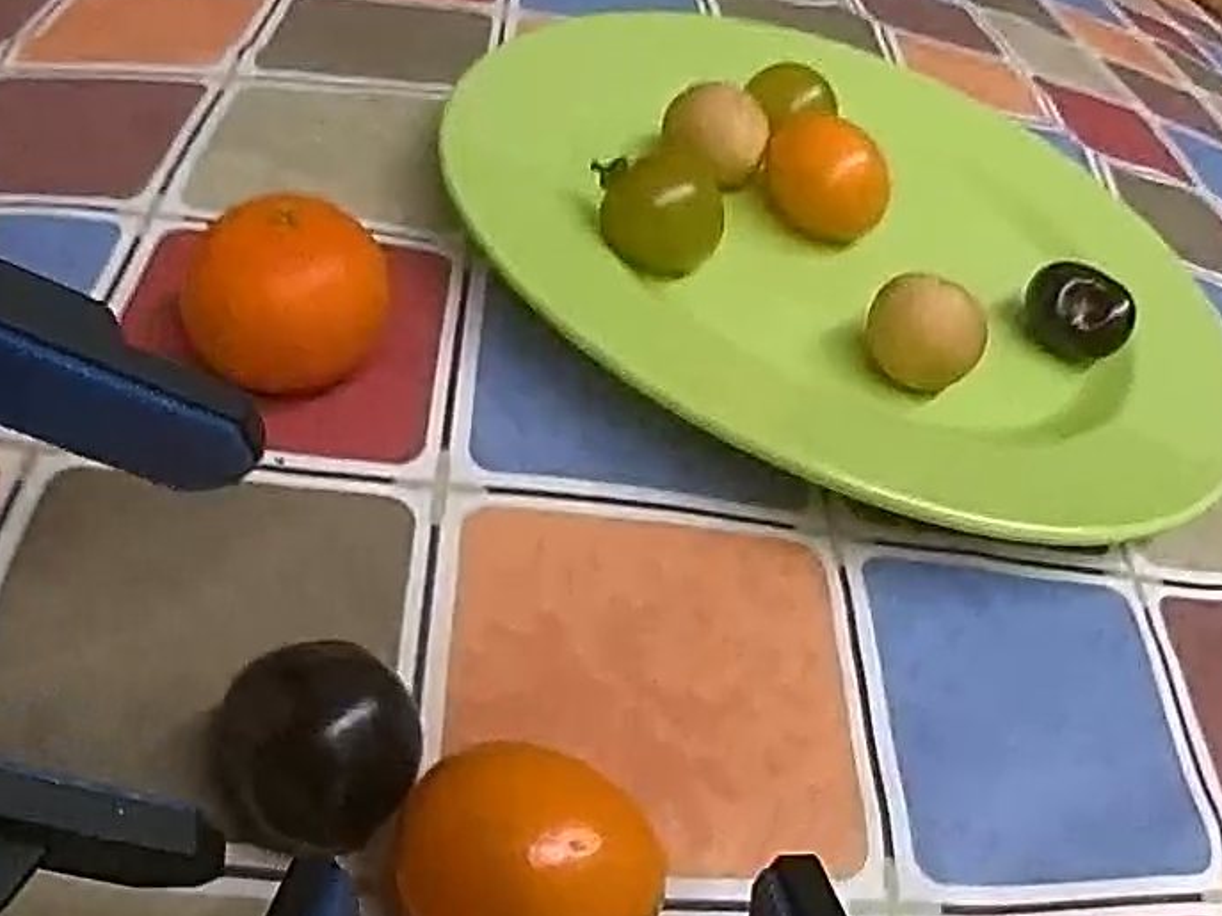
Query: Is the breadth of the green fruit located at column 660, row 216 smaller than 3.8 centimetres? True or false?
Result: True
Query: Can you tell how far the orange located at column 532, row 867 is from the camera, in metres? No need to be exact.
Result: 0.13 metres
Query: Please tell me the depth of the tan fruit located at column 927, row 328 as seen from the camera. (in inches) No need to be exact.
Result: 9 inches
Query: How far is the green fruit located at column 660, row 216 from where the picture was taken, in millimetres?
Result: 229 millimetres
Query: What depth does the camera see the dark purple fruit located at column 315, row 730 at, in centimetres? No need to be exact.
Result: 14 centimetres
